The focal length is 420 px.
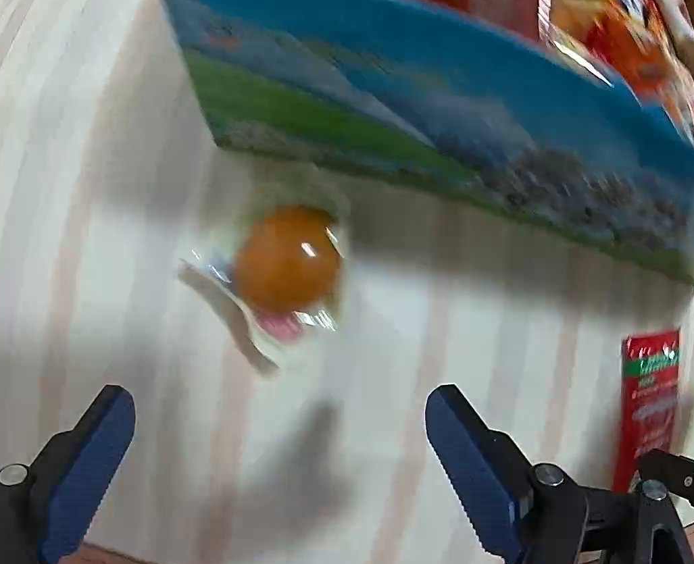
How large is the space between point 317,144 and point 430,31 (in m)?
0.078

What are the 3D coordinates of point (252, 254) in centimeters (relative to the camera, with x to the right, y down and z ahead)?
(-3.5, -1.0, 15.0)

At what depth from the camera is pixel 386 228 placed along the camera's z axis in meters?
0.174

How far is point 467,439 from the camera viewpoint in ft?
0.292

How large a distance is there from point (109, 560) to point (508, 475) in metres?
0.183

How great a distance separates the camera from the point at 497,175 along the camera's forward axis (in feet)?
0.492

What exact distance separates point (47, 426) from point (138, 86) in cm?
16.4

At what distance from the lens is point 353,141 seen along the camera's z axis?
0.147 metres

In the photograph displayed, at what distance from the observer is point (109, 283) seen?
0.151m

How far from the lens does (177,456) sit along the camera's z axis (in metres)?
0.151

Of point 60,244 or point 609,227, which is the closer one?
point 60,244

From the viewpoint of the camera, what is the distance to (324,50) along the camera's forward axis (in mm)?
95

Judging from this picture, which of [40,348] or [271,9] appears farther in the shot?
[40,348]

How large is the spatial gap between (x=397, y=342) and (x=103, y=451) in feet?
0.396

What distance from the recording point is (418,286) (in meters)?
0.174

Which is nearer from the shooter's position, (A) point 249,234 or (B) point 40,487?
(B) point 40,487

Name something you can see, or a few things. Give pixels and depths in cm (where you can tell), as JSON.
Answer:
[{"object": "cardboard box", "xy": [411, 85], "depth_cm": 10.6}, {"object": "orange ball-shaped snack", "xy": [286, 261], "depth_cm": 15.0}, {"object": "long red packet", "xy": [647, 396]}]

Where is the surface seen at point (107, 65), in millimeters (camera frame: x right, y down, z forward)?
(-113, -107, 157)
